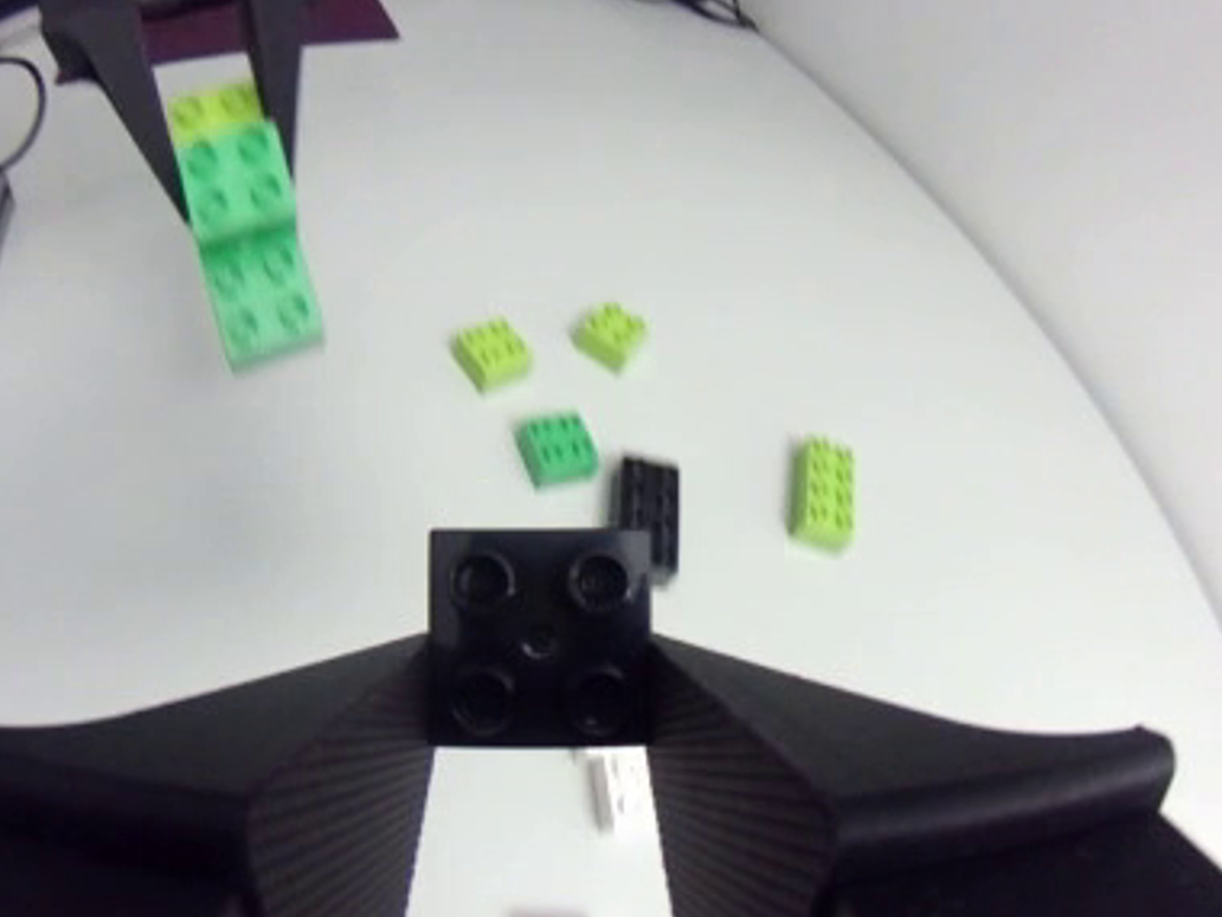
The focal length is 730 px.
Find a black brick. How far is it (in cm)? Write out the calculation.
Position in the image: (551, 612)
Opposite edges: (429, 638), (651, 638)
Apparent span = 651 - 429 = 222 px
Actual span ~ 3.1 cm
Distance from the camera = focal length * actual span / apparent span = 730 * 3.1 / 222 = 10.2 cm
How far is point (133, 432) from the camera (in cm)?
33.3
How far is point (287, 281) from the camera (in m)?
0.198
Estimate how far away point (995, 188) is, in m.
0.629
